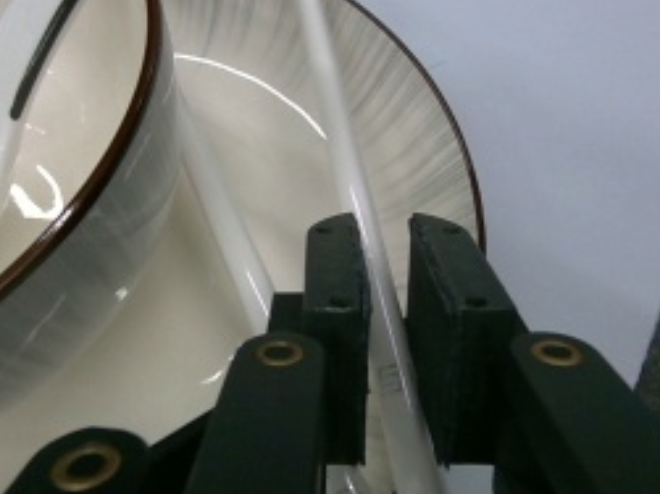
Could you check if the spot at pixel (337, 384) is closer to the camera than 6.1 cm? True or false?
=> False
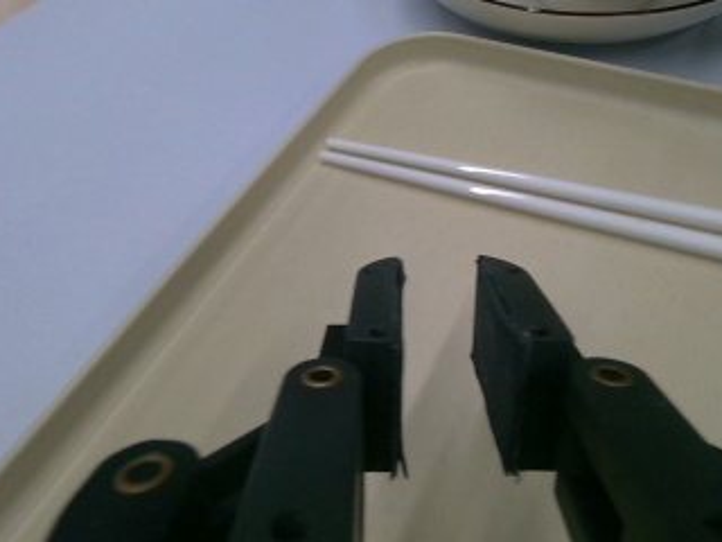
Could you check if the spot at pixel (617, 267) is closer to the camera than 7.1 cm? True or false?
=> False
